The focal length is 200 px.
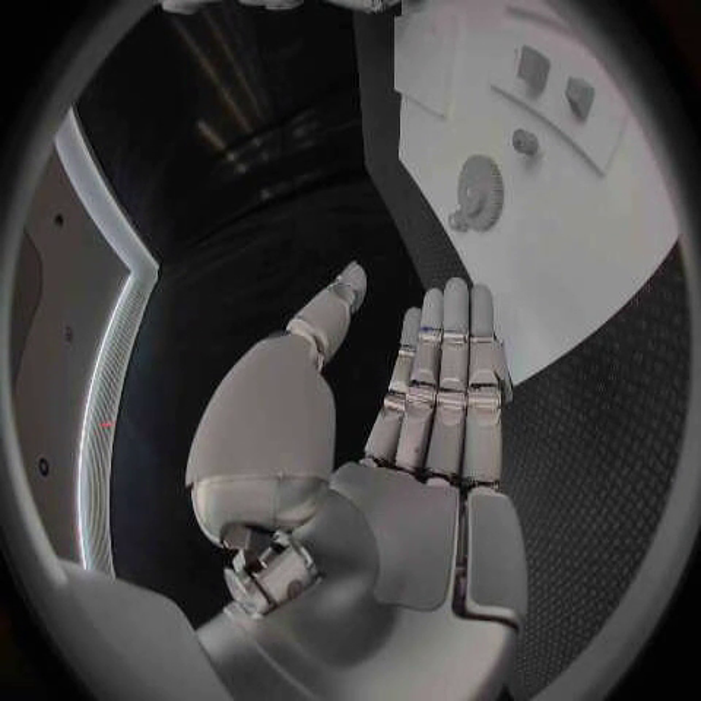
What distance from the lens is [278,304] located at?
793 millimetres

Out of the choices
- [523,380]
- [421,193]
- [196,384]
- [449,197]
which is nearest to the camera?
[523,380]

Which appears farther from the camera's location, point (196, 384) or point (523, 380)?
point (196, 384)

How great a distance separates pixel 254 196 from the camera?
946 millimetres

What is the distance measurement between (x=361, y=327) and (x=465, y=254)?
441 millimetres

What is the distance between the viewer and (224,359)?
0.77m

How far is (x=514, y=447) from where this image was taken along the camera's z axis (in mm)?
176

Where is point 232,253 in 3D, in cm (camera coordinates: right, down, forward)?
(-69.3, -45.0, 97.7)

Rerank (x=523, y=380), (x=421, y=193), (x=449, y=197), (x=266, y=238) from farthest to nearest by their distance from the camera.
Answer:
(x=266, y=238)
(x=421, y=193)
(x=449, y=197)
(x=523, y=380)

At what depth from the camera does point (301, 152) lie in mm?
796

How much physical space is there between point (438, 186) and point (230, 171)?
45.66 inches

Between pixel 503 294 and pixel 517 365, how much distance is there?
0.06 metres

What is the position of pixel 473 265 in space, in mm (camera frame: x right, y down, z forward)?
(133, -77, 192)

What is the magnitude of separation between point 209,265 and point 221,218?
10.28 inches

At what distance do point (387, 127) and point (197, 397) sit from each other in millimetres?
986

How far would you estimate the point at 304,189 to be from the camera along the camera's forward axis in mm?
950

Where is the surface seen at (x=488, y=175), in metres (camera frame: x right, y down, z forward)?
(0.116, -0.121, 0.124)

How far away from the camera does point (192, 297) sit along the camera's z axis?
967 millimetres

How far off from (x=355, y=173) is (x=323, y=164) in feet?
0.56

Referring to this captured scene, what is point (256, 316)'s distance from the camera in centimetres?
80.0

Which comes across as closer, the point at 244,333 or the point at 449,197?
the point at 449,197

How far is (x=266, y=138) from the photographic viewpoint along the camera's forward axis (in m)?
0.71
